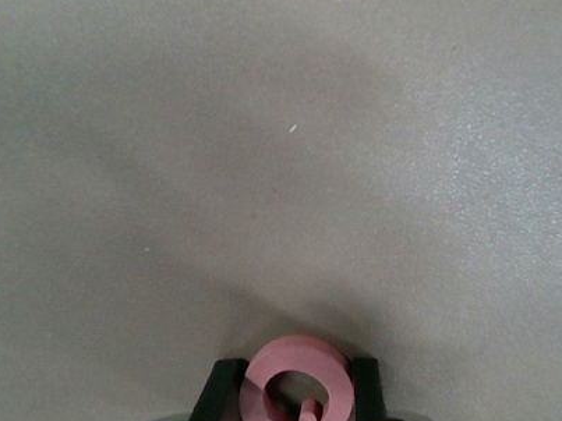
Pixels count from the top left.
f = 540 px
How far away from the viewer does the pink letter at pixel (293, 395) sit, in cm?
15.8

So how far away from us is the surface at (286, 248) in this picture, in cm?
15.3

Quick check: how far is the surface at (145, 170) from the pink letter at pixel (293, 395), in cm?
7.7

